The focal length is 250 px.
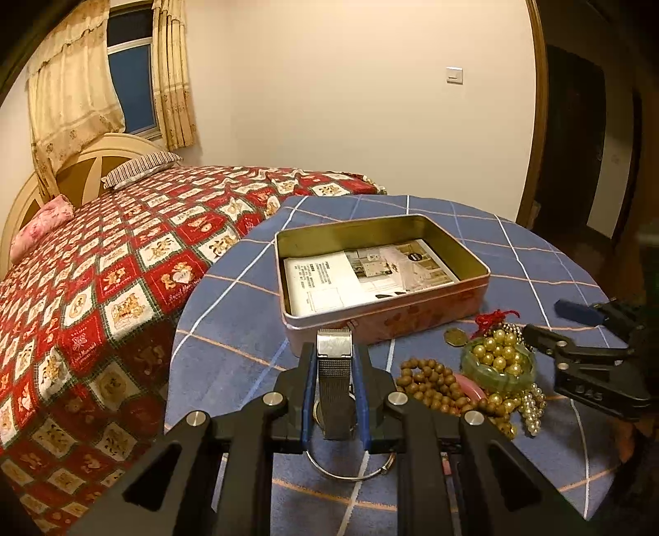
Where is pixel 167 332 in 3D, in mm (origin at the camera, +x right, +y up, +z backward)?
(-234, -69, -301)

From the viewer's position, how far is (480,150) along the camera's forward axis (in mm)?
1018

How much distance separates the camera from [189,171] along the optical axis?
1.083m

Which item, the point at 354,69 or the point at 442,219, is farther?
the point at 354,69

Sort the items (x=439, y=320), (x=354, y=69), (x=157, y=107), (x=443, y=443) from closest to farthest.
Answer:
1. (x=443, y=443)
2. (x=439, y=320)
3. (x=354, y=69)
4. (x=157, y=107)

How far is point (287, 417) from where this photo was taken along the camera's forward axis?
0.071 metres

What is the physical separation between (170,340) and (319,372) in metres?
0.302

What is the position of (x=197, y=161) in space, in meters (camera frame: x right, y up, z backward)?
(-1.242, 1.135, -1.904)

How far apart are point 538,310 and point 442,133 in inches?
49.63

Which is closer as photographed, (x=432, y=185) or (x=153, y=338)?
(x=153, y=338)

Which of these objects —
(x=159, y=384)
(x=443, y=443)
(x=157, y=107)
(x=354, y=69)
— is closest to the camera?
(x=443, y=443)

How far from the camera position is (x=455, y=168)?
116.7 cm

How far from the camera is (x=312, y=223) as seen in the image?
0.390 meters

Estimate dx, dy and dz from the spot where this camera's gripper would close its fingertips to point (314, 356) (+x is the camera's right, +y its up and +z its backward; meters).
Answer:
(-0.008, 0.003, 0.020)

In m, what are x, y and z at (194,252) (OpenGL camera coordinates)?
(-0.222, 0.051, -0.366)

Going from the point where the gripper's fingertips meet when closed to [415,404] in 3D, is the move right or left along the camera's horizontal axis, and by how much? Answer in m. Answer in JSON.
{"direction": "right", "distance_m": 0.027}

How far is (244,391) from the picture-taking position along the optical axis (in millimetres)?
170

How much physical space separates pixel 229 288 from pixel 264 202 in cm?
27.9

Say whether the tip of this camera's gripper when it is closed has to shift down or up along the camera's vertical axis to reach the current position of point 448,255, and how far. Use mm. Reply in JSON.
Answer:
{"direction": "up", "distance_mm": 69}

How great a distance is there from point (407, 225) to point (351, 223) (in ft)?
0.267

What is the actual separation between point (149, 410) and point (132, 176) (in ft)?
5.531

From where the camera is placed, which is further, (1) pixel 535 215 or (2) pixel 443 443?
(1) pixel 535 215

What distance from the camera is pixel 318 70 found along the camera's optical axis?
1.241m

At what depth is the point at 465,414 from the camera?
0.207ft

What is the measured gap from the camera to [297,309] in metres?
0.250

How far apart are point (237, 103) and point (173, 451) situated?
256.6 centimetres

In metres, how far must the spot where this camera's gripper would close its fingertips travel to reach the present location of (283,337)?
0.102
